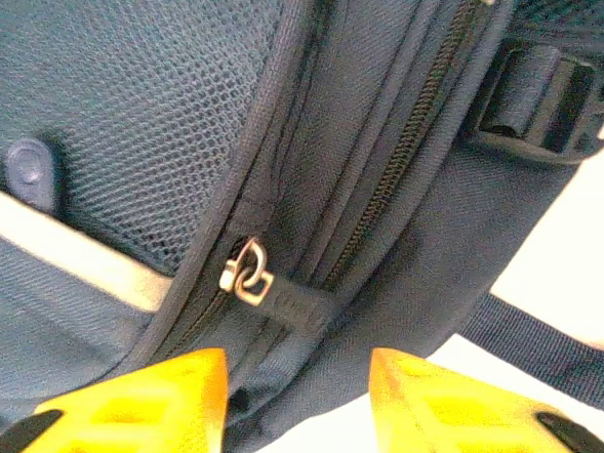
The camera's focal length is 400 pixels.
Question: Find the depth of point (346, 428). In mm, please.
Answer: Approximately 192 mm

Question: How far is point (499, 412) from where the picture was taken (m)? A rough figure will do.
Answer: Approximately 0.07 m

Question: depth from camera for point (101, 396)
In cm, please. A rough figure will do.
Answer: Approximately 7 cm

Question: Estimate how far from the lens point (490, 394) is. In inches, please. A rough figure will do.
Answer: Approximately 3 in

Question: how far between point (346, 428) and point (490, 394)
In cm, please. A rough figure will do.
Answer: Approximately 14 cm

